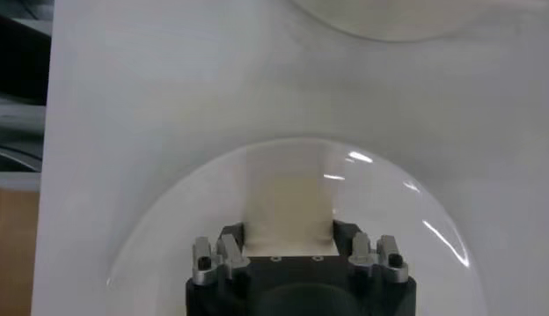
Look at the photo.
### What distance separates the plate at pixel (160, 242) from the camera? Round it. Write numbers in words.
nine inches

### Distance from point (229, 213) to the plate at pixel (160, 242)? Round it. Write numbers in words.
two inches

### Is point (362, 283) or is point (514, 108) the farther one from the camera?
point (514, 108)

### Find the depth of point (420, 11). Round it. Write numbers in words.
eleven inches

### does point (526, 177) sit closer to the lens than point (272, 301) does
no

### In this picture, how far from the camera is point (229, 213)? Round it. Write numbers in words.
nine inches

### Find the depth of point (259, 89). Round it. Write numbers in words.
ten inches

